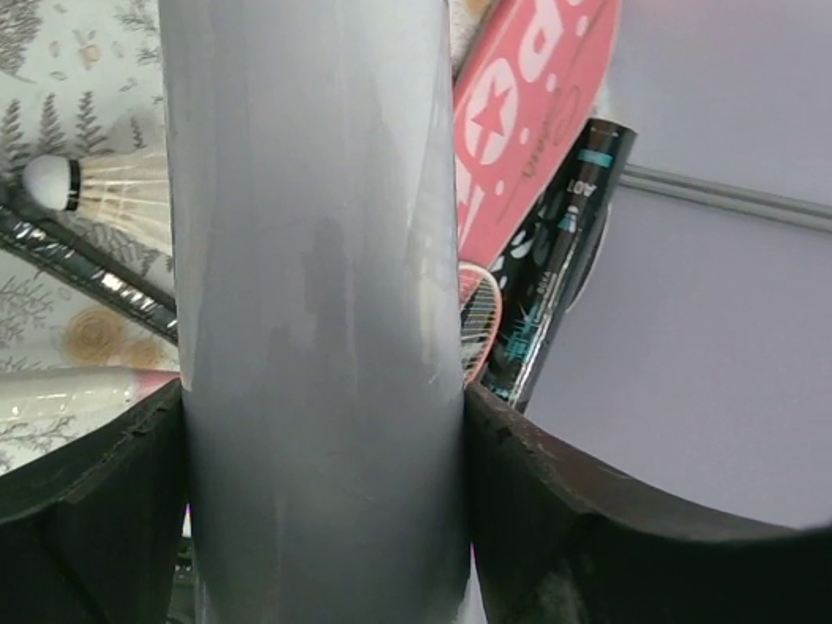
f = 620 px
Query: In 'from the camera, the tube at (308, 60) is on the ___ of the shuttlecock at (116, 190)', which option is incorrect, right or left?
Result: left
Query: Would panning the wrist camera slightly right bring the shuttlecock at (116, 190) nearer the image centre?
Result: no
